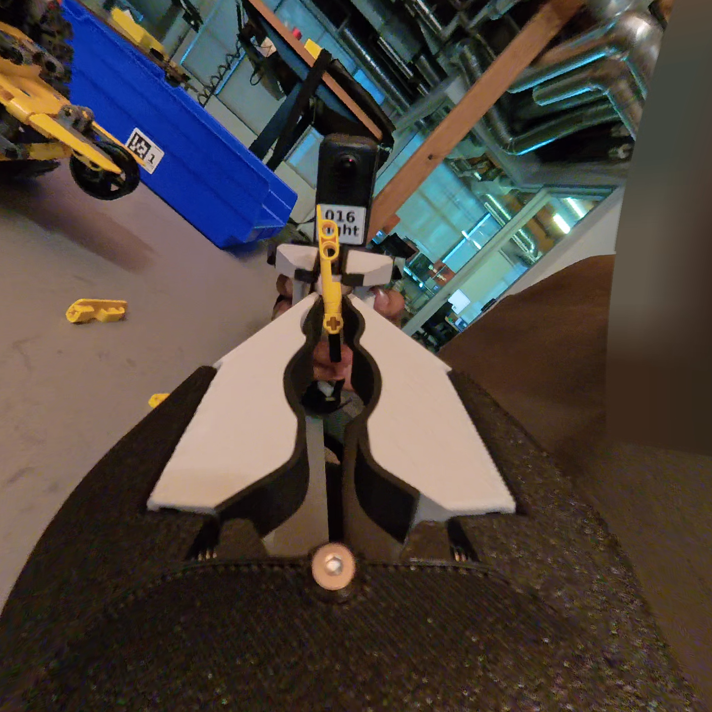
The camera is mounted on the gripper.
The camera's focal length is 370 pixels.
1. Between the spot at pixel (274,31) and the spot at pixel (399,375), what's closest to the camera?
For the spot at pixel (274,31) versus the spot at pixel (399,375), closer to the camera is the spot at pixel (399,375).
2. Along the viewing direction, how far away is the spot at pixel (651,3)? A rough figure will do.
The depth of the spot at pixel (651,3) is 211 cm.
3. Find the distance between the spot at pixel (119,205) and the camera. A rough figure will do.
The estimated depth of the spot at pixel (119,205) from the camera is 33 cm.
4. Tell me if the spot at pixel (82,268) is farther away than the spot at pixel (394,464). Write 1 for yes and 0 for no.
1
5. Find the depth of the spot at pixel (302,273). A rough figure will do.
Seen from the camera, the spot at pixel (302,273) lies at a depth of 16 cm.
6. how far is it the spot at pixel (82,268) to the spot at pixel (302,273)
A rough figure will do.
Between the spot at pixel (82,268) and the spot at pixel (302,273), the distance is 16 cm.
